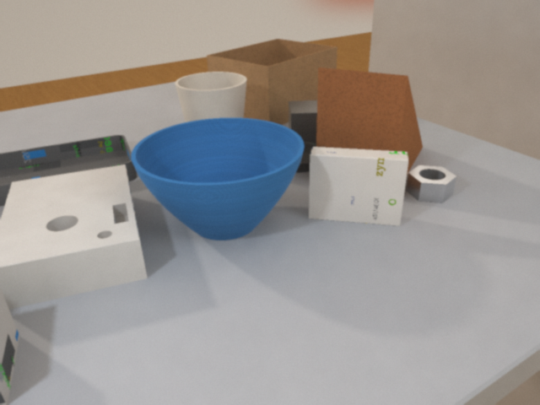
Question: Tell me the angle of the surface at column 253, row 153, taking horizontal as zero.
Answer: 62 deg

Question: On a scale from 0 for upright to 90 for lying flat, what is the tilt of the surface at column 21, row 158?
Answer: 0 deg

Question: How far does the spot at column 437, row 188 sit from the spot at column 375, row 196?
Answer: 3.0 in

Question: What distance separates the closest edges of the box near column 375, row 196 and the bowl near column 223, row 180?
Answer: 0.3 in

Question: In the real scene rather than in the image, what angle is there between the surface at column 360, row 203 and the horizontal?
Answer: 90 deg

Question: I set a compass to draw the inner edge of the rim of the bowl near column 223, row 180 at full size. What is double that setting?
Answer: 5.3 in

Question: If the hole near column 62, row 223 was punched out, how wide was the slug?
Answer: 0.9 in

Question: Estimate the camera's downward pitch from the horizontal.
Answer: 29 deg

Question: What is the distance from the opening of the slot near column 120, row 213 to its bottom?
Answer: 0.5 in

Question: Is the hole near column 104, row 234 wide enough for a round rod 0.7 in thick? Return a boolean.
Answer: false

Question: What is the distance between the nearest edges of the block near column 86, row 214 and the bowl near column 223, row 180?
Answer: 0.7 in

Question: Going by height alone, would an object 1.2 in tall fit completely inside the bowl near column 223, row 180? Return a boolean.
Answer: true

